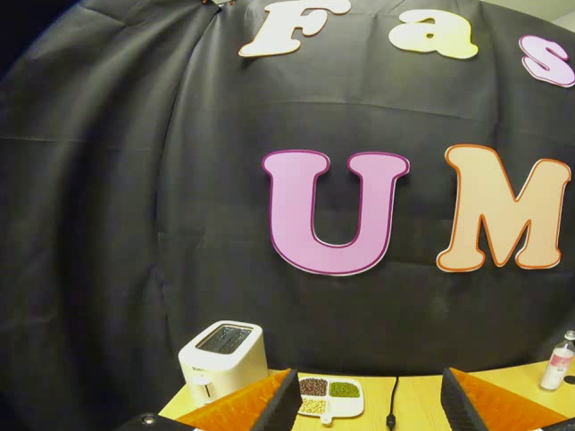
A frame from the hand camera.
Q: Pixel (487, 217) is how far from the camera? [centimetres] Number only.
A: 49.7
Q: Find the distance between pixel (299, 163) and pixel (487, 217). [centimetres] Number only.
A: 42.8
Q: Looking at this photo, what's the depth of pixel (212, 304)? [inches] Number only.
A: 26.6
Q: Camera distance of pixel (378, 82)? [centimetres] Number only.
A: 56.8
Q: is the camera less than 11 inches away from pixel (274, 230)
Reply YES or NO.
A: NO.
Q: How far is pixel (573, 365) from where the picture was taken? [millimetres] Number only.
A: 386
